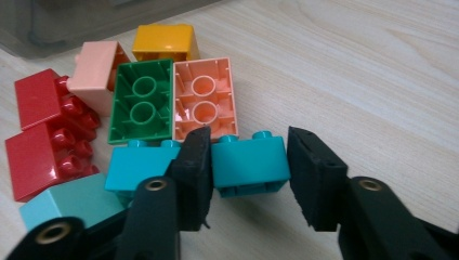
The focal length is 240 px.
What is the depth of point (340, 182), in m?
0.068
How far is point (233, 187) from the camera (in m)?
0.094
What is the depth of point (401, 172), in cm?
12.5
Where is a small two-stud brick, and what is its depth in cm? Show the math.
Location: (249, 160)
Edges: (213, 169), (286, 158)
Apparent span = sqrt((286 - 213)^2 + (169 - 158)^2) = 74 px
Actual span ≈ 2.7 cm
Depth = focal length * actual span / apparent span = 240 * 2.7 / 74 = 8.8 cm
